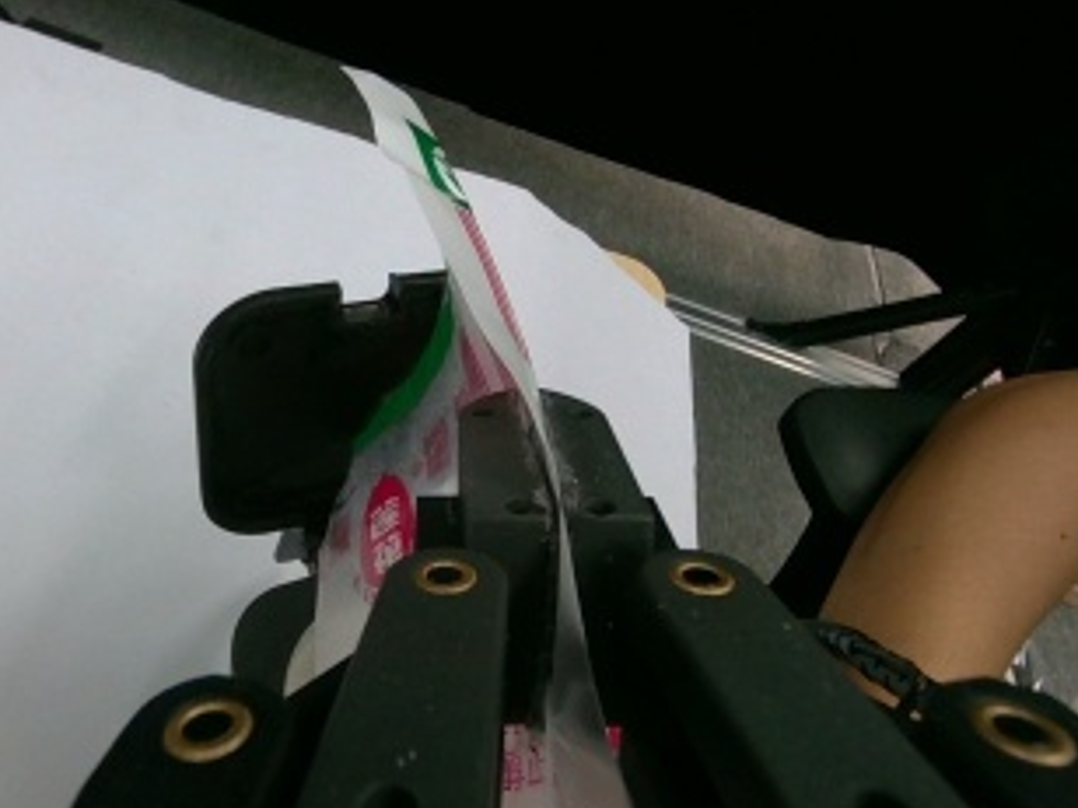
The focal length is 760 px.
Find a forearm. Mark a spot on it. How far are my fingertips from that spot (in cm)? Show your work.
Where the fingertips would meet: at (522, 456), depth: about 11.4 cm
Forearm: at (1013, 494), depth: about 32.9 cm
Forward = object depth - fingertip depth = 32.9 - 11.4 = 21.5 cm
Right of the fingertips: about 23.2 cm
Down from the fingertips: about 3.1 cm
Total distance = sqrt(forward^2 + right^2 + down^2) = sqrt(21.5^2 + 23.2^2 + 3.1^2) = 31.8 cm
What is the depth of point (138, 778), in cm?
5.0
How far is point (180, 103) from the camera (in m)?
0.416
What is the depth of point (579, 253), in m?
0.430
